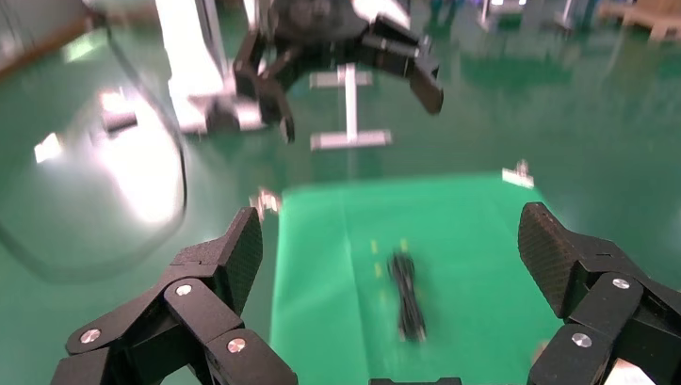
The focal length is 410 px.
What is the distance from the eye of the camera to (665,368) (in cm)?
9.0

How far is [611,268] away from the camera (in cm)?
10.4

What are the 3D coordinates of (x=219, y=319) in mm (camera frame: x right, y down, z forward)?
(-26, 28, 91)

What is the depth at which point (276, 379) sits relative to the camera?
0.07m

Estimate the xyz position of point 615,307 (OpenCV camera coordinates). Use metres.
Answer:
(0.061, 0.026, 0.087)

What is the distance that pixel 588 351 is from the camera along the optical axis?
7.5cm

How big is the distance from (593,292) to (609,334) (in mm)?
15

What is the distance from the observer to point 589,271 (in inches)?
4.04

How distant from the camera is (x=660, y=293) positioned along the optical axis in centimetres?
9.4

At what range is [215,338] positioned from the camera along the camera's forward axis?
8.5cm

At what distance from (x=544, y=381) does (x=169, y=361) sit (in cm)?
8.3

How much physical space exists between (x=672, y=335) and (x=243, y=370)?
92 mm

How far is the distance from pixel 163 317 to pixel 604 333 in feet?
0.32

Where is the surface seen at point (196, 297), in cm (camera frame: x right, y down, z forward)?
(-3.4, 2.5, 9.9)

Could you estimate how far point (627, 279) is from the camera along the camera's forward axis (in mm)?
97

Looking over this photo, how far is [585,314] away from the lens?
8.5cm
